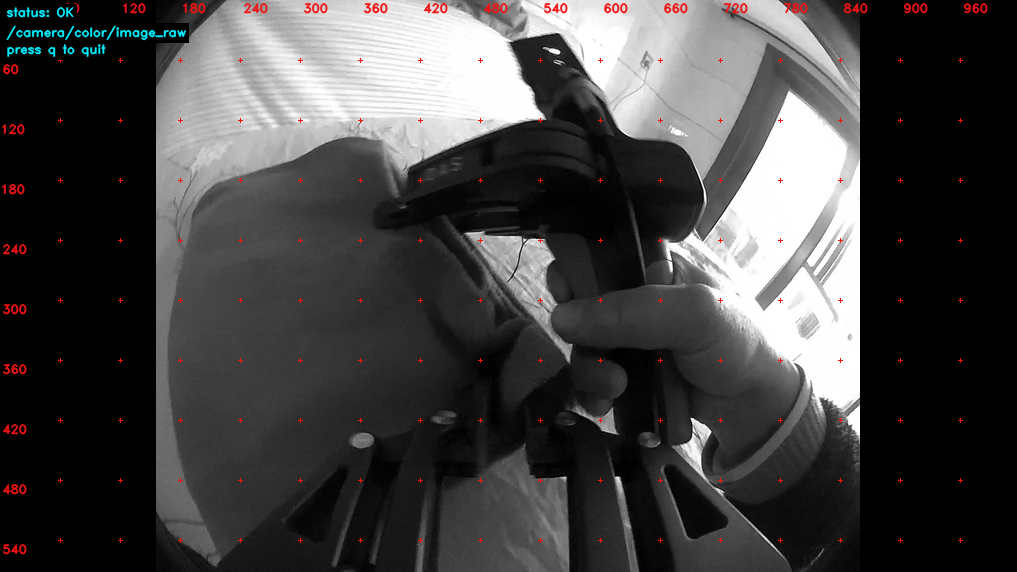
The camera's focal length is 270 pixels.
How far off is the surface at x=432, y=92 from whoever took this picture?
~372 mm
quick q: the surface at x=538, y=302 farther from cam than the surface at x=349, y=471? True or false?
true
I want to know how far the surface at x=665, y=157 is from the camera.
~70 mm
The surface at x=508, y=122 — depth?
~496 mm
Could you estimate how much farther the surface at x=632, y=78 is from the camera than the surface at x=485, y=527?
~737 mm
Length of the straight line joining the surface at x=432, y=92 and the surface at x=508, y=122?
~184 mm
